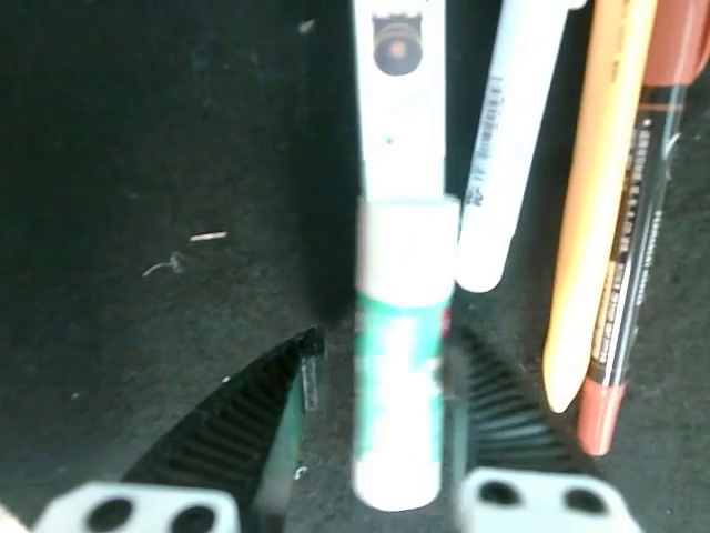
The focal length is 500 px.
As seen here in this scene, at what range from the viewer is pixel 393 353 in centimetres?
11.5

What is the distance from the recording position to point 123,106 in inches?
4.21

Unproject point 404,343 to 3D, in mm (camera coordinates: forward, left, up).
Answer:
(114, -8, -17)

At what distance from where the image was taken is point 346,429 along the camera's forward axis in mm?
147

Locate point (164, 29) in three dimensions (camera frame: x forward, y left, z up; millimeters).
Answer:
(102, 41, 48)

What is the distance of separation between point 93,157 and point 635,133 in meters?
0.120

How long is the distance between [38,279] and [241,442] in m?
0.069

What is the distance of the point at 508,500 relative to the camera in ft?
0.254

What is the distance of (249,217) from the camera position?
11.9cm

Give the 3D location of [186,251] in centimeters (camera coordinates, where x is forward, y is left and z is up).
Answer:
(12.1, 4.4, 0.4)

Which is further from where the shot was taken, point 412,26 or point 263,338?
point 263,338

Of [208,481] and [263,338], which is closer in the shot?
[208,481]

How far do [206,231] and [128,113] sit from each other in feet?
0.098

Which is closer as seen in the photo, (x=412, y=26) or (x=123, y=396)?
(x=412, y=26)

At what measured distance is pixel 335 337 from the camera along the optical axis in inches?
5.30

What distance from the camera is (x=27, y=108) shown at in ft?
0.345

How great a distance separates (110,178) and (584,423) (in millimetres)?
141

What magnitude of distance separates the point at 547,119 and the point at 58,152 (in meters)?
0.110

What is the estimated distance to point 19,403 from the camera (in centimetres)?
13.3

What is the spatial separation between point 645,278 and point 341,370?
8.2 cm

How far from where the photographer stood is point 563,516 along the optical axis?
0.073 meters
